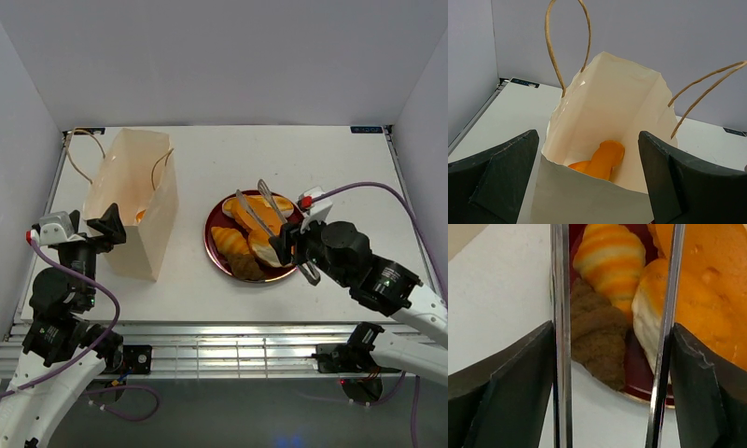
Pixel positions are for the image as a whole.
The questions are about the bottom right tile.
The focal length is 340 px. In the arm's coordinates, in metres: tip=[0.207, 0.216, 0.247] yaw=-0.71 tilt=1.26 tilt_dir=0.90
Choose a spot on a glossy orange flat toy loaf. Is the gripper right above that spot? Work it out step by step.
Glossy orange flat toy loaf: pixel (721, 255)
Going straight down, the gripper lands at: (648, 385)
Error right in the picture: about 0.078 m
Error up in the picture: about 0.117 m
Picture right, in the arm's axes = (cos(yaw), sin(yaw)) = (cos(-0.71), sin(-0.71)) = (0.758, -0.652)
Picture up, in the arm's axes = (-sin(yaw), cos(yaw)) = (0.652, 0.758)
Move = error right * picture right + error up * picture up = 0.078 * (0.758, -0.652) + 0.117 * (0.652, 0.758) = (0.135, 0.038) m
New position = tip + move = (0.207, 0.216) + (0.135, 0.038) = (0.342, 0.254) m
Length of the move = sqrt(0.135^2 + 0.038^2) = 0.140 m
Lined up (within 0.02 m)? 0.140 >= 0.02, so no
